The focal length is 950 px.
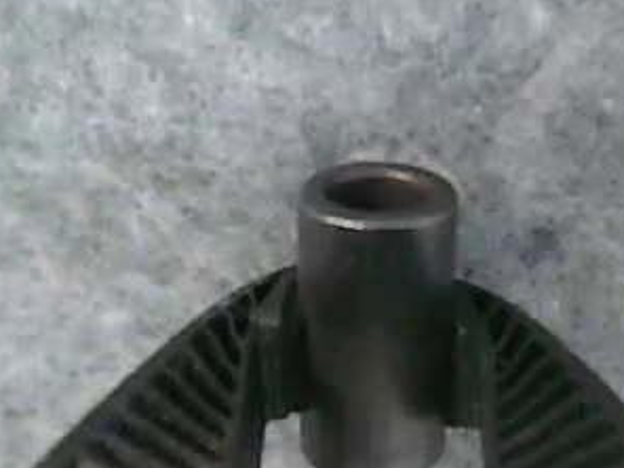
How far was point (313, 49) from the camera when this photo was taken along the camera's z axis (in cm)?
11.5

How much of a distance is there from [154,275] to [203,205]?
1.1 centimetres

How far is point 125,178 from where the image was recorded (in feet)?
0.395

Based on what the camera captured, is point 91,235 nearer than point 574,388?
No

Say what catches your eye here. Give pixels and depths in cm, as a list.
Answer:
- short sleeve [372, 245]: 10.2 cm

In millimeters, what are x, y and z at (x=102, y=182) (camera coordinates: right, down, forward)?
(-25, -6, 121)

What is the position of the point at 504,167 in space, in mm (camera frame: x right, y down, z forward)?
(24, -8, 117)

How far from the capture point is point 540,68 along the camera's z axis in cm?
11.3

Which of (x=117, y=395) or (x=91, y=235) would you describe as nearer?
(x=117, y=395)

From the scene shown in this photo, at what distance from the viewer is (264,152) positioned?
0.389 ft

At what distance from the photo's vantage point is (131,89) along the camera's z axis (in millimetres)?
118

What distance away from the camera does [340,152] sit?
0.387 ft

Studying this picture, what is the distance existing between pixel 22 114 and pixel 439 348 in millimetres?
57

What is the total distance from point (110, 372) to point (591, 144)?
68mm

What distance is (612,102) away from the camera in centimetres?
11.4

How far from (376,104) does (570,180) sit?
0.026 metres

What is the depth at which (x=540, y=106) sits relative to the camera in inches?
4.52
